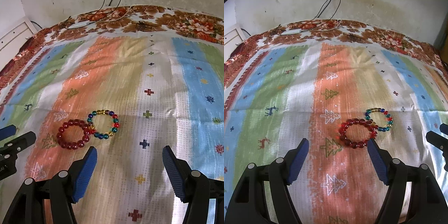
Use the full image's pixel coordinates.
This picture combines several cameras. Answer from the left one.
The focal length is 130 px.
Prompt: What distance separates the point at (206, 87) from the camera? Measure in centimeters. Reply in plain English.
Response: The camera depth at the point at (206, 87) is 24.1 cm.

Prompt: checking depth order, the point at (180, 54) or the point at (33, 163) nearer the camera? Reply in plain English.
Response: Comparing the point at (180, 54) and the point at (33, 163), the smaller distance from the camera belongs to the point at (33, 163).

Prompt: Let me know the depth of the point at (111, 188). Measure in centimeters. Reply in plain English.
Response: The point at (111, 188) lies at roughly 17.0 cm from the camera.

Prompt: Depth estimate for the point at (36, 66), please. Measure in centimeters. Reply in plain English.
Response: The range from the camera to the point at (36, 66) is 50.1 cm.

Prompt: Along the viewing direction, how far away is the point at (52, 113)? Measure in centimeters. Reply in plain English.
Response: The distance between the camera and the point at (52, 113) comes out to 29.0 cm.

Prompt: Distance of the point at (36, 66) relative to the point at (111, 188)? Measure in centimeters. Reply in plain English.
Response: The distance separating the point at (111, 188) and the point at (36, 66) is roughly 59.2 cm.

